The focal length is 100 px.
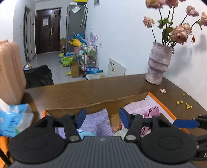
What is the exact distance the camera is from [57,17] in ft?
9.867

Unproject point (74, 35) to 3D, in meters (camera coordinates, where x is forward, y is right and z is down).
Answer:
(2.364, -0.813, -1.429)

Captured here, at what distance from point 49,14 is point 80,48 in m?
2.923

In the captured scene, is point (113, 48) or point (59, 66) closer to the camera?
point (113, 48)

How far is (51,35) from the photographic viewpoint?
337.2 cm

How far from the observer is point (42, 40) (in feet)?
10.748

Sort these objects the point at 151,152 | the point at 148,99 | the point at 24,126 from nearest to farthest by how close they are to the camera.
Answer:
the point at 151,152, the point at 24,126, the point at 148,99

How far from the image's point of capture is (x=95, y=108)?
0.258 meters

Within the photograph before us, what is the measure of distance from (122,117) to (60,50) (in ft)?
14.786

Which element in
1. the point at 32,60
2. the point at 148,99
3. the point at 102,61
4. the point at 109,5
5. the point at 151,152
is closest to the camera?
the point at 151,152

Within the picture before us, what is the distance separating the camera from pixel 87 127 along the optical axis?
0.218 metres

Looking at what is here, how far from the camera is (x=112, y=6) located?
1.086 meters

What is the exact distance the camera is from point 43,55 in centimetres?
332.5

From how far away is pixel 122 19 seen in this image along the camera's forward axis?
3.268ft

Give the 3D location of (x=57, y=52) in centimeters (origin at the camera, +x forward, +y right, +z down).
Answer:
(365.0, -195.8, -143.4)

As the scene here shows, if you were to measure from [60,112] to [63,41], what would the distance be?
408.8cm

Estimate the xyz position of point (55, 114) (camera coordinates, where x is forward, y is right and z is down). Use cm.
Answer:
(22.2, -12.3, 7.2)

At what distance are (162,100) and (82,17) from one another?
2.816 m

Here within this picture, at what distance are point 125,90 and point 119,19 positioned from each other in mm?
1114

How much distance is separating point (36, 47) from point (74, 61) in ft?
9.375

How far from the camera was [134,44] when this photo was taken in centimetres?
94.2

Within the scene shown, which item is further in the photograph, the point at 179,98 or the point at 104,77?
the point at 104,77
